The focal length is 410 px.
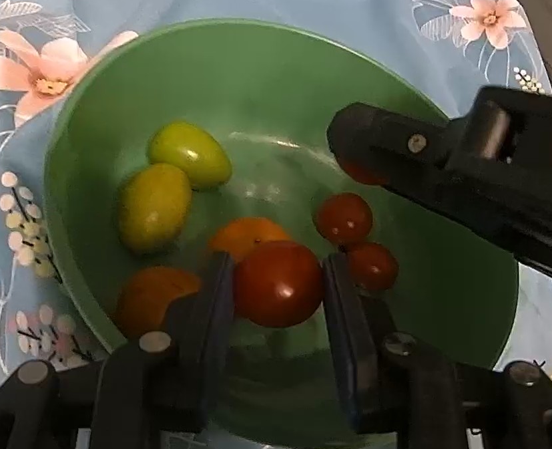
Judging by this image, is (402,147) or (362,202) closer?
(402,147)

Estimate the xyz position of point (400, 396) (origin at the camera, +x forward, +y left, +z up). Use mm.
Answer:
(74, -24, -35)

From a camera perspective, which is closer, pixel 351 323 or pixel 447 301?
pixel 351 323

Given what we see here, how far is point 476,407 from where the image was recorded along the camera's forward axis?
7.0cm

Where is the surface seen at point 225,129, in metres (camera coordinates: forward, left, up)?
(0.234, 0.030, 0.055)

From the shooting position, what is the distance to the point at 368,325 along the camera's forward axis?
9.1cm

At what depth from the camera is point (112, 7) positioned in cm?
27.0

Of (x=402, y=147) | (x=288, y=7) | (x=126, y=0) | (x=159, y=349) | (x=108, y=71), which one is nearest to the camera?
(x=159, y=349)

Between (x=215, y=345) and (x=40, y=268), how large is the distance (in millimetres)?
91

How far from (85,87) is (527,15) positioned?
62.7 cm

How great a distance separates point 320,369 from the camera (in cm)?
18.8

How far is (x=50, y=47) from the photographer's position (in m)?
0.221

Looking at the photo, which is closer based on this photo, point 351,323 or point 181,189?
point 351,323

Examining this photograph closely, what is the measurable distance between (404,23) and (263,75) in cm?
32.2

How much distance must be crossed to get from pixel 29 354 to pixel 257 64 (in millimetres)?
183

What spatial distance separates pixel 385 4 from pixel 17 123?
0.457m

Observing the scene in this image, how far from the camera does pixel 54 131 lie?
0.397 ft

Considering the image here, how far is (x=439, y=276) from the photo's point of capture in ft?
0.677

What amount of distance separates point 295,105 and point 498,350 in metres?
0.174

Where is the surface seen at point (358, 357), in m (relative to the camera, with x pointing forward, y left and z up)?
(0.081, -0.017, -0.028)

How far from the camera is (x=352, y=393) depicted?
0.076 metres

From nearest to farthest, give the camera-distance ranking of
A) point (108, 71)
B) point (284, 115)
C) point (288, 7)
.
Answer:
1. point (108, 71)
2. point (284, 115)
3. point (288, 7)

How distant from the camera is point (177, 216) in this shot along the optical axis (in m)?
0.181
